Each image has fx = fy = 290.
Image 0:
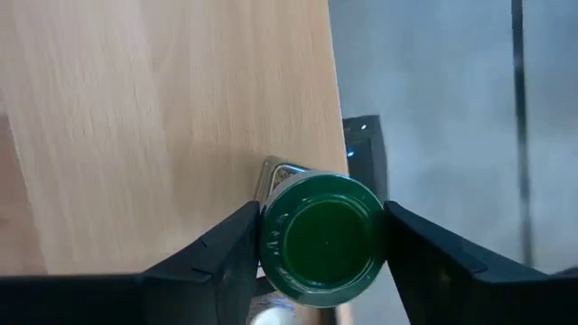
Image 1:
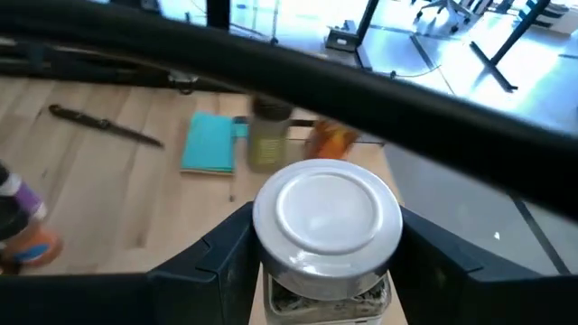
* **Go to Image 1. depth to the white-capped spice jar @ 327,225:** 3.3 inches
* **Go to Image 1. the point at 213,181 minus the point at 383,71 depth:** -73.0 inches
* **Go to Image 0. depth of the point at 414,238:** 3.1 inches
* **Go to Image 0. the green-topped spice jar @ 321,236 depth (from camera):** 3.7 inches
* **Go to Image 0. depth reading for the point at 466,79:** 55.4 inches
